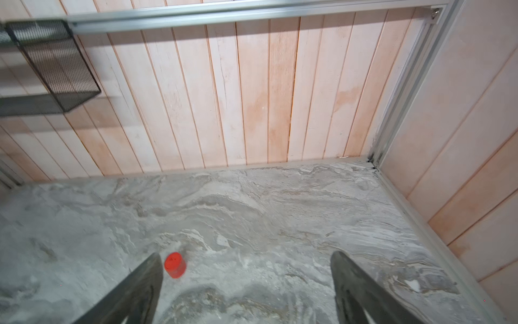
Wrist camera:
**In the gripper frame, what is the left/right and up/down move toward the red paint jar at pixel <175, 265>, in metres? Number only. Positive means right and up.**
(-0.14, -0.23)

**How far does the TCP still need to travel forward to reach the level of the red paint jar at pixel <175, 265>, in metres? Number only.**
0.16

